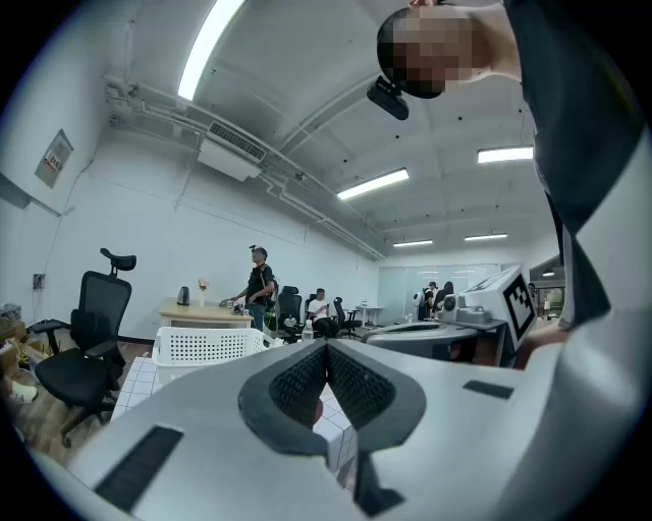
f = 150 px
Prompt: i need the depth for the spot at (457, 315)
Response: I'd say 0.141 meters.

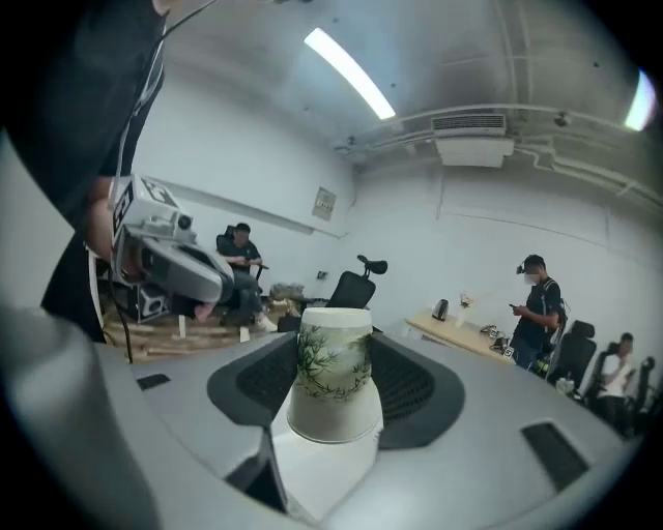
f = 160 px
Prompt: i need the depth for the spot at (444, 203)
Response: I'd say 2.038 meters.

